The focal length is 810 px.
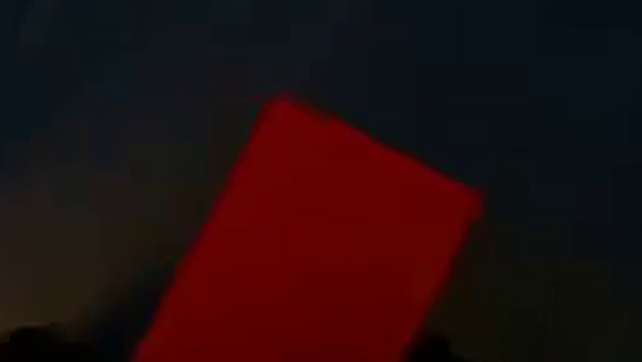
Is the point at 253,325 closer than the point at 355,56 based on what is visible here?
Yes

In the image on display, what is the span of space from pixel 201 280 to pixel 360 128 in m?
0.04

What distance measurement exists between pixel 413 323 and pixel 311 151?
25 millimetres

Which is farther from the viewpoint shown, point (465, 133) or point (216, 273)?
point (465, 133)

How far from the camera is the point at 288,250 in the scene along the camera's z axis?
103 millimetres

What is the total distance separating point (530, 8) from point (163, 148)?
0.187ft

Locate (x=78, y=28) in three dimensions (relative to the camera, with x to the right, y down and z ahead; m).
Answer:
(-0.036, -0.023, 0.120)

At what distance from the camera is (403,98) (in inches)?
4.91

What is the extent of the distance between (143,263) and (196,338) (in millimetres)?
20

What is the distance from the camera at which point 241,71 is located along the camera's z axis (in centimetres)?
12.2

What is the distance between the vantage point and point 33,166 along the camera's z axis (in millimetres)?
114

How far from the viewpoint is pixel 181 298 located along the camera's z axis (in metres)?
0.10

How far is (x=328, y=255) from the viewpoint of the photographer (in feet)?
0.34

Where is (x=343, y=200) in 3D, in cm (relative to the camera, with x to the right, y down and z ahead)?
(0.2, 0.3, 10.6)

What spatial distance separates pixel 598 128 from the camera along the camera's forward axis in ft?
0.42

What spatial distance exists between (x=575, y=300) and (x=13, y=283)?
79 millimetres

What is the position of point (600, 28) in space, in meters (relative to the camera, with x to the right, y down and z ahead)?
(0.039, -0.022, 0.130)

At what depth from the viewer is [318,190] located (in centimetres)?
10.6

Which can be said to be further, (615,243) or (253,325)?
(615,243)

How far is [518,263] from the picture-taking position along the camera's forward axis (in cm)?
12.2

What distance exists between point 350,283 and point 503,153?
3.4 cm
